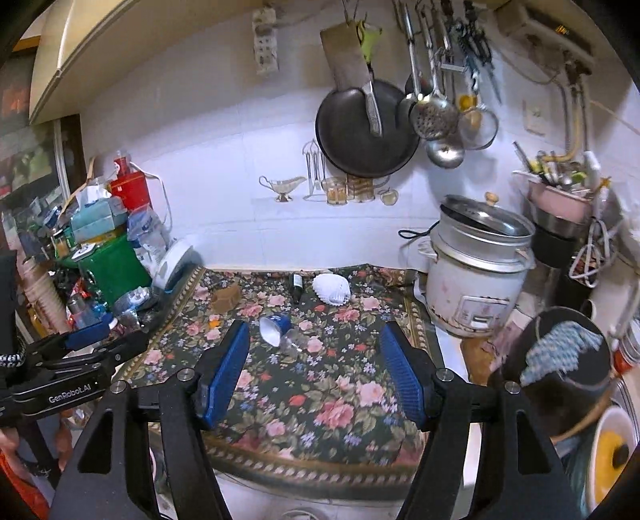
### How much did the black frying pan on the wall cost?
Can't tell from the photo.

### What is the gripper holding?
The gripper isn't holding anything; its jaws are open and empty.

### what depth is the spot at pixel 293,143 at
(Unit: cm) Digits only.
55.9

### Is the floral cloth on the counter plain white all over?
No, it is dark with pink flowers and green leaves.

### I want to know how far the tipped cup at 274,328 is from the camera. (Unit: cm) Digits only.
52.1

